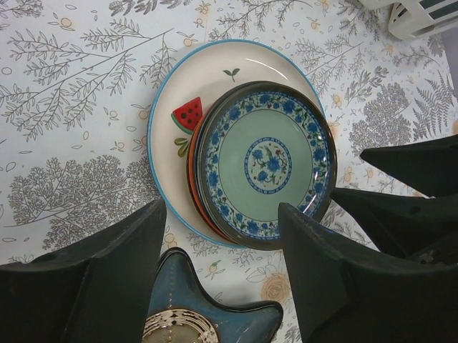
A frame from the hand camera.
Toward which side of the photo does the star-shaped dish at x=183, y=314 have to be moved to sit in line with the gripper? right
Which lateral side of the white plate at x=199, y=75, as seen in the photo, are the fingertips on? right
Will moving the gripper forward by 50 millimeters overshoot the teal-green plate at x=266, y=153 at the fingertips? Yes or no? no
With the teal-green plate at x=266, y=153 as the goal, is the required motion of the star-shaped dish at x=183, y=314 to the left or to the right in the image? right
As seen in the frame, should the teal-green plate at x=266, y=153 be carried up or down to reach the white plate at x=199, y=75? up
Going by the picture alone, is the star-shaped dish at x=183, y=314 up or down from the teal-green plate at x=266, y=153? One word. down
